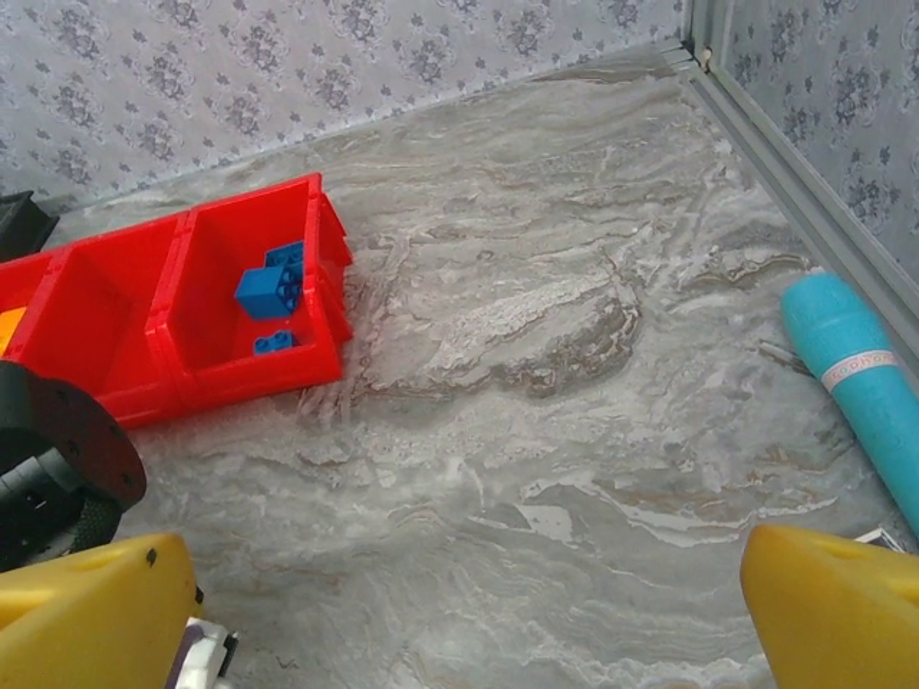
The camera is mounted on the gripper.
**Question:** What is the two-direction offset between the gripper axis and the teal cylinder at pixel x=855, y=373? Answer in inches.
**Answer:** Right: 8.5 inches and down: 2.8 inches

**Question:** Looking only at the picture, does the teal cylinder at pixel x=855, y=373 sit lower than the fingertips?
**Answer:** No

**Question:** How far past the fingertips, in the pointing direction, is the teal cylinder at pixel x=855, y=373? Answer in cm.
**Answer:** 19.8 centimetres

